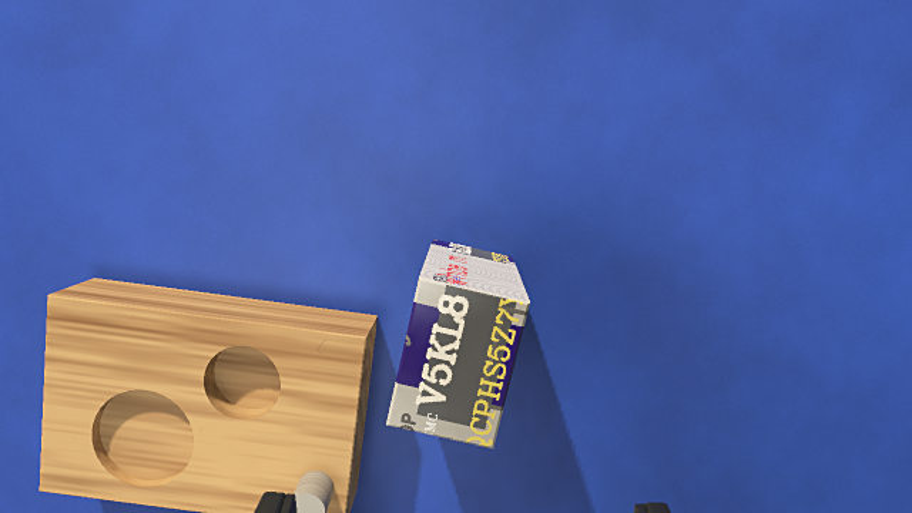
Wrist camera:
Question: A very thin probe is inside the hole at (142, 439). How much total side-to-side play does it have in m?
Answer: 0.038

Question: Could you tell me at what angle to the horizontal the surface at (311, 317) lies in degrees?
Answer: 90

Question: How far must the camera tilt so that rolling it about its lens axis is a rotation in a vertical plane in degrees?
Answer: 81

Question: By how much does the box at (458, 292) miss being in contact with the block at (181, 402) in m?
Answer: 0.014

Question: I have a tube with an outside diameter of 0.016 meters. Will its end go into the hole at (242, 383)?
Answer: Yes

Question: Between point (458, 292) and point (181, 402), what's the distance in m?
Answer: 0.126

